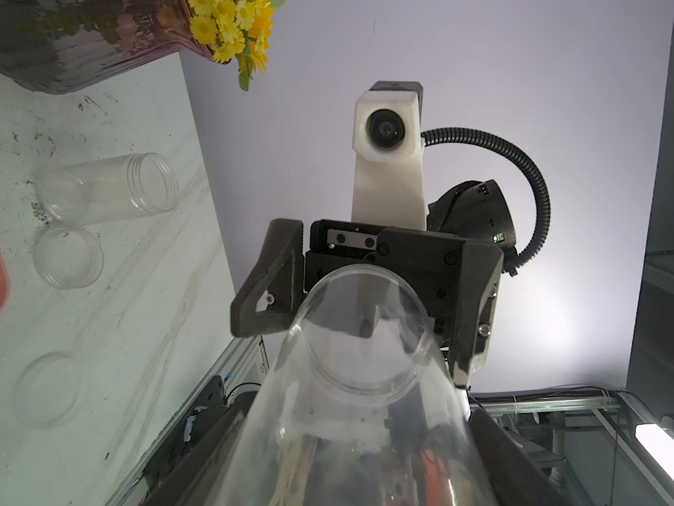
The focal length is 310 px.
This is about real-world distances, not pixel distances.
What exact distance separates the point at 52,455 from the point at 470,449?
18.11 inches

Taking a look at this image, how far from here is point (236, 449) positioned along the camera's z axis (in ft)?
0.260

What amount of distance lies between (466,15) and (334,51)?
267 mm

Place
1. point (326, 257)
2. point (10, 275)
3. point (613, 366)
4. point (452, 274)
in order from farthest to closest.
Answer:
1. point (613, 366)
2. point (10, 275)
3. point (326, 257)
4. point (452, 274)

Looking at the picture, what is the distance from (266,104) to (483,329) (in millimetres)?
665

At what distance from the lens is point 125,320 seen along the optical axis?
459mm

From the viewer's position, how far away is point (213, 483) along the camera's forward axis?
0.071 m

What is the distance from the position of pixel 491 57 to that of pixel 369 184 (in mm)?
595

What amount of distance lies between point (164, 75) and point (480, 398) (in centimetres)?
97.8

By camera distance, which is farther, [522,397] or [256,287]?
[522,397]

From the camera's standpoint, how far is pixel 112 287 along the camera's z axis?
1.461 ft

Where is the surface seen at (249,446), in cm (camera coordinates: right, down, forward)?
(-1.8, 3.7, 6.7)

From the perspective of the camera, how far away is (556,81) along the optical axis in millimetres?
596

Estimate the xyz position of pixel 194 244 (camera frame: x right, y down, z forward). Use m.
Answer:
(-0.269, -0.015, 0.628)

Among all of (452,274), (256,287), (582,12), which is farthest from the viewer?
(582,12)

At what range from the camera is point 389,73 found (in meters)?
0.641

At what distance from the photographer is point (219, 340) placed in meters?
0.679

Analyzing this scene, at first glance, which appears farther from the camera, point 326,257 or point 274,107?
point 274,107

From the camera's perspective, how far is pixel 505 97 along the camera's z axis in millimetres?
619

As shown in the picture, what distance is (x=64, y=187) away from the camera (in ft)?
1.181

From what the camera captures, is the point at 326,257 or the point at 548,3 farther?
the point at 548,3

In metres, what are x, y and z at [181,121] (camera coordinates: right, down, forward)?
(-0.293, -0.234, 0.622)

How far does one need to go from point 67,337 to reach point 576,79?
35.63 inches
